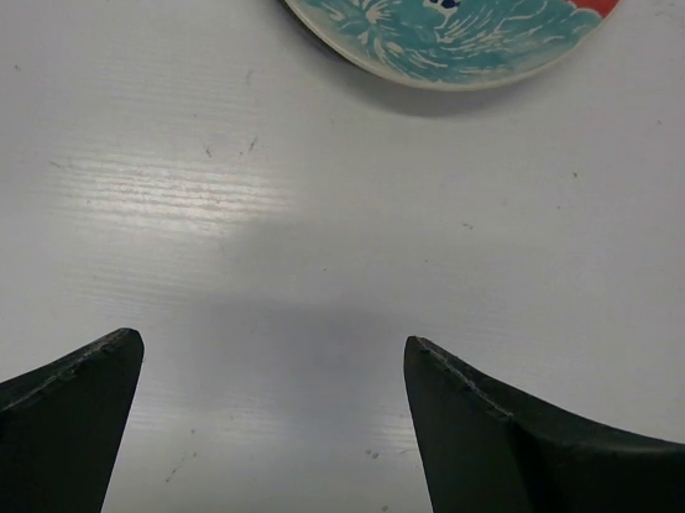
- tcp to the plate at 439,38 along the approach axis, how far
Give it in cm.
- Approx. 18.0 centimeters.
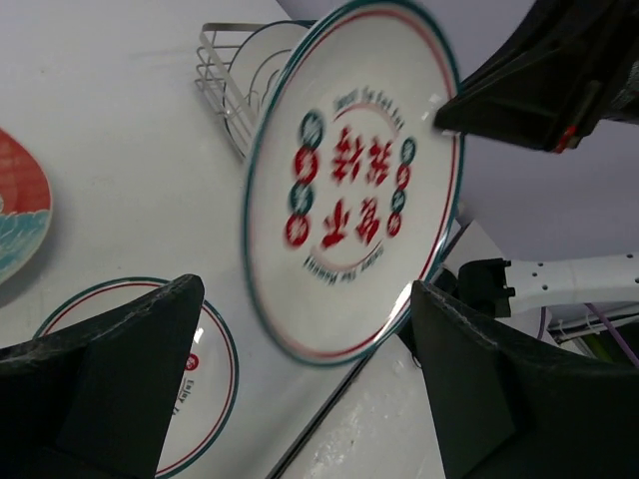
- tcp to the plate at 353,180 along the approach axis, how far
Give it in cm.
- Approx. 8.9 centimeters.
